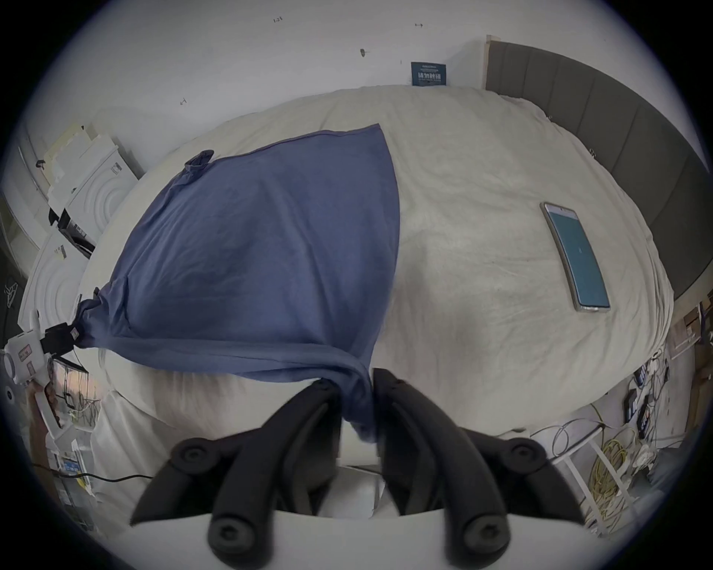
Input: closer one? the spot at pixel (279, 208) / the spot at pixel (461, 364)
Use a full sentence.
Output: Checking the spot at pixel (279, 208) against the spot at pixel (461, 364), the one with less depth is the spot at pixel (461, 364).
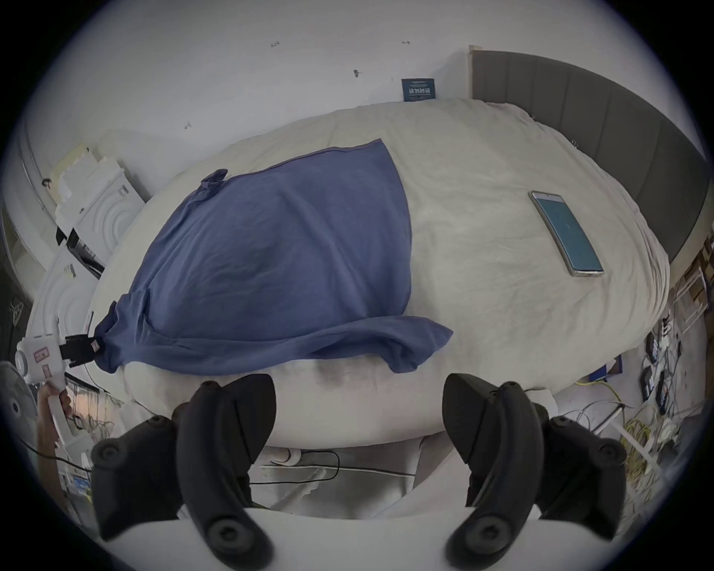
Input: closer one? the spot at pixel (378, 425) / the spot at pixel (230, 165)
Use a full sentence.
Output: Checking the spot at pixel (378, 425) against the spot at pixel (230, 165), the one with less depth is the spot at pixel (378, 425).
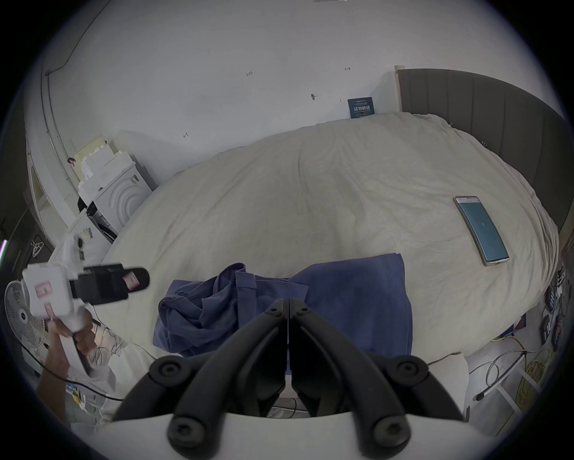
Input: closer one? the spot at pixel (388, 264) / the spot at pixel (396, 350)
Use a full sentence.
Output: Checking the spot at pixel (388, 264) against the spot at pixel (396, 350), the one with less depth is the spot at pixel (396, 350).
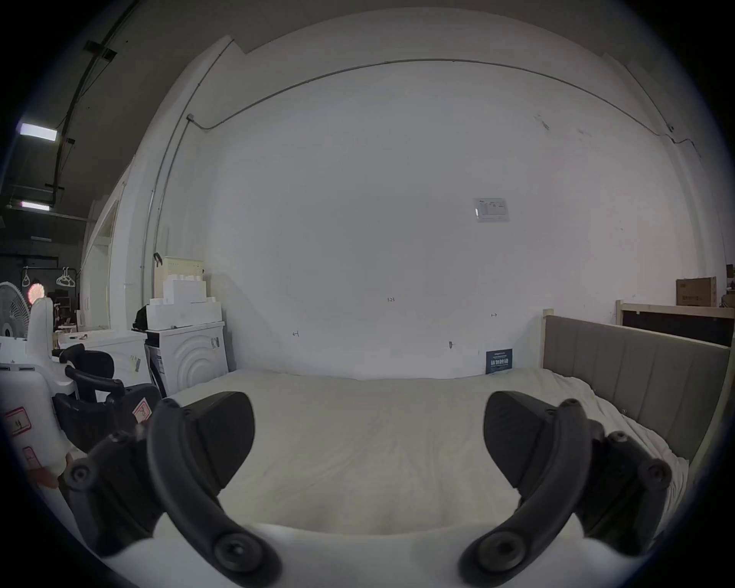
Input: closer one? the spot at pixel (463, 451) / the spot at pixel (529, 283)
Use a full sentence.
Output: Checking the spot at pixel (463, 451) against the spot at pixel (529, 283), the one with less depth is the spot at pixel (463, 451).
